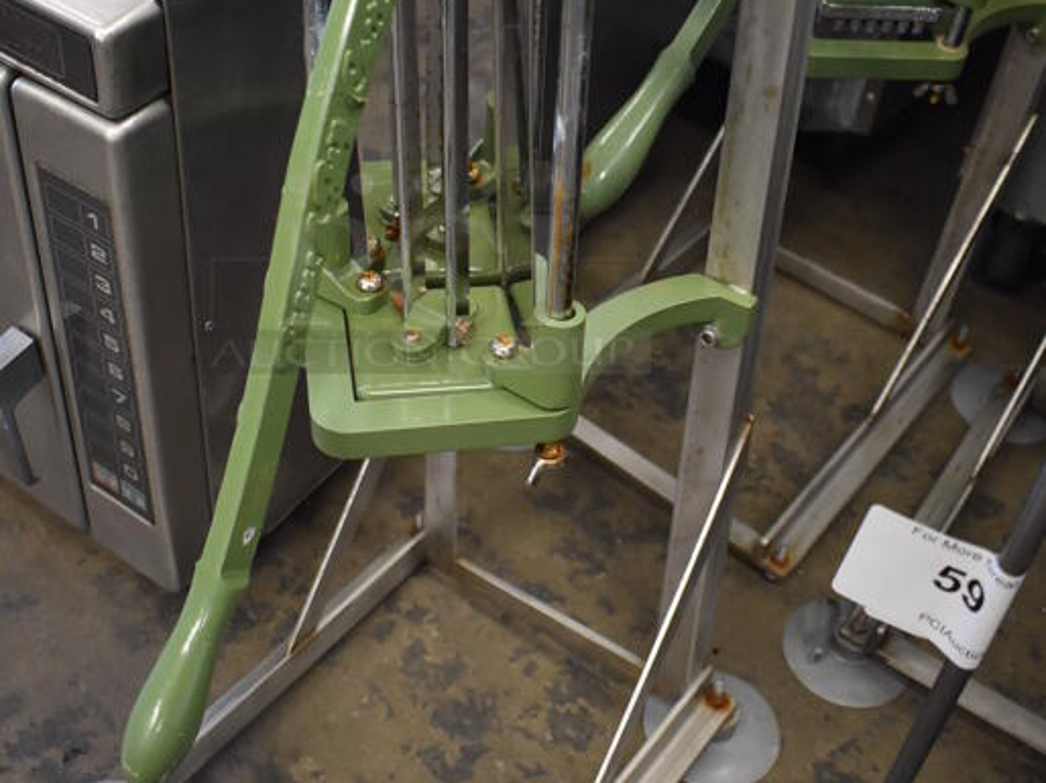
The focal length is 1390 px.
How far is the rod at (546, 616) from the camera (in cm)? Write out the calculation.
Edges: (451, 561), (638, 670)
Physical span ~ 14.6 cm
Span in pixels = sqrt((638 - 451)**2 + (670 - 561)**2) = 216 px
Depth = focal length * physical span / span in pixels = 1390 * 14.6 / 216 = 94.0 cm
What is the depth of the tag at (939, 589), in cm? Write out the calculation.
Edges: (849, 544), (1001, 625)
Physical span ~ 6.5 cm
Span in pixels = sqrt((1001 - 849)**2 + (625 - 544)**2) = 172 px
Depth = focal length * physical span / span in pixels = 1390 * 6.5 / 172 = 52.5 cm
